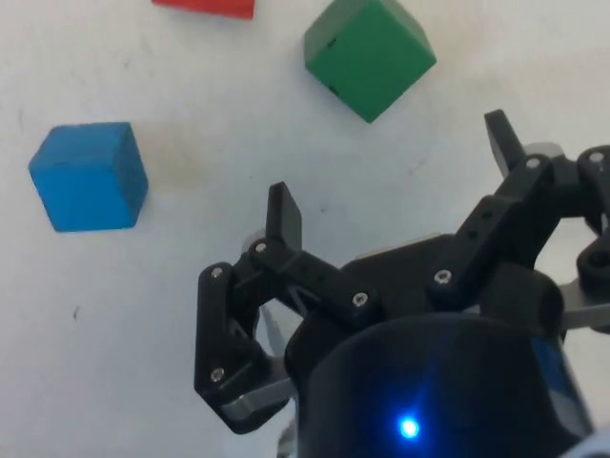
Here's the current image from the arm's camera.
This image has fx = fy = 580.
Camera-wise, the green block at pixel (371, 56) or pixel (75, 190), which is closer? The green block at pixel (371, 56)
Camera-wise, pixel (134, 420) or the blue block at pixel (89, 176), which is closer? The blue block at pixel (89, 176)
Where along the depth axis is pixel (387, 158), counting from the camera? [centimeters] 39.8 cm
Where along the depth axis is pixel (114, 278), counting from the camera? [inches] 18.1 in
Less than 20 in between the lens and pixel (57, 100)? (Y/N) Y
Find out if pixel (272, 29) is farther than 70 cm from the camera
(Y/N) N
